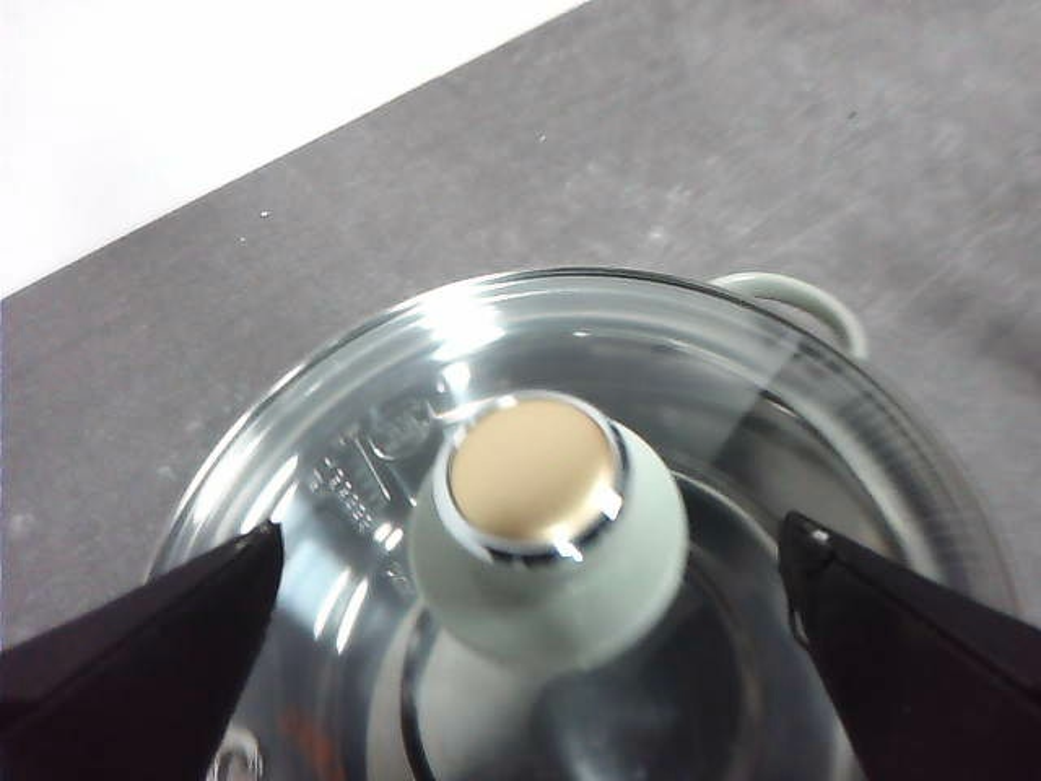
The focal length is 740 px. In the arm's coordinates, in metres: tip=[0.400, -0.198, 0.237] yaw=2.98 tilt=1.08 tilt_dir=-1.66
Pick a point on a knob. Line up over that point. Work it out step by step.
Knob: at (544, 531)
Where the gripper would land: (563, 652)
Error right in the image: about -0.001 m
Error up in the image: about 0.018 m
Image right, in the arm's axes = (cos(yaw), sin(yaw)) = (cos(2.98), sin(2.98)) = (-0.987, 0.161)
Image up, in the arm's axes = (-sin(yaw), cos(yaw)) = (-0.161, -0.987)
Move = error right * image right + error up * image up = -0.001 * (-0.987, 0.161) + 0.018 * (-0.161, -0.987) = (-0.002, -0.018) m
Target = tip + move = (0.400, -0.198) + (-0.002, -0.018) = (0.398, -0.216) m
Length of the move = sqrt((-0.002)^2 + (-0.018)^2) = 0.018 m
Already lined up (within 0.02 m)? 0.018 < 0.02, so yes
